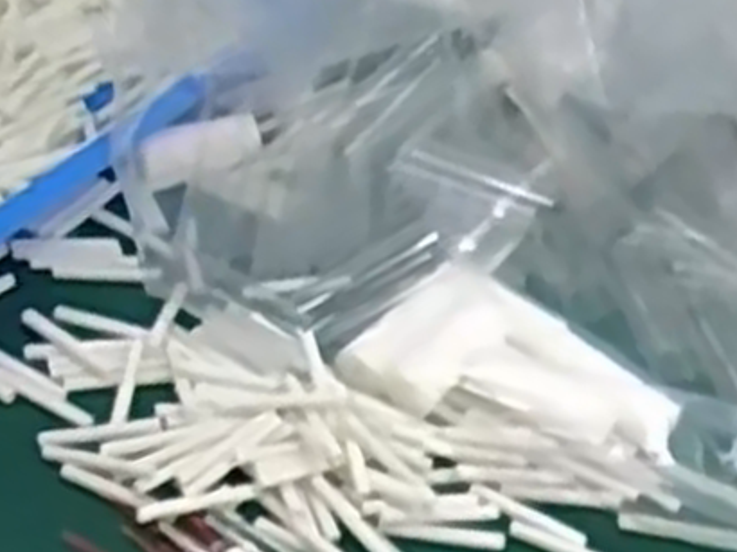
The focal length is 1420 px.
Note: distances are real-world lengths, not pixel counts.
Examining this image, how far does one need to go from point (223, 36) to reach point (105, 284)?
4.46 inches

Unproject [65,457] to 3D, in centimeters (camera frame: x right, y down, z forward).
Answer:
(-9.6, 5.7, 45.2)

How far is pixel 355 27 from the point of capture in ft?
1.89

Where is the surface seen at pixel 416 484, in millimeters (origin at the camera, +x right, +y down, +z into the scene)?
(15, 66, 462)

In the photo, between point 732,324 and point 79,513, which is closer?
point 79,513

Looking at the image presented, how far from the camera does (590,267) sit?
0.54 metres

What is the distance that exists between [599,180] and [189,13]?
7.01 inches

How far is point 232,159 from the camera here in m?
0.55

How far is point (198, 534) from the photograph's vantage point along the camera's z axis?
44.0 cm

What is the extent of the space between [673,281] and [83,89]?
0.24m

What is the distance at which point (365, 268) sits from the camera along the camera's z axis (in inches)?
19.77

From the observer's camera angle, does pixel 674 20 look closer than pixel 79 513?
No

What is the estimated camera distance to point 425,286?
508mm

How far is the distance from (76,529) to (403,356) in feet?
0.40

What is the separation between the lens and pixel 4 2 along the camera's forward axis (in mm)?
580

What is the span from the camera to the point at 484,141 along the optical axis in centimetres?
56.6

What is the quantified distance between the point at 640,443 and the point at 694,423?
0.068ft

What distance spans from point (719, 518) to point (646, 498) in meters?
0.02

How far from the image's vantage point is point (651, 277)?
1.779 ft

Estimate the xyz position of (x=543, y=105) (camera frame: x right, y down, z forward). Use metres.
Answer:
(0.069, -0.068, 0.561)
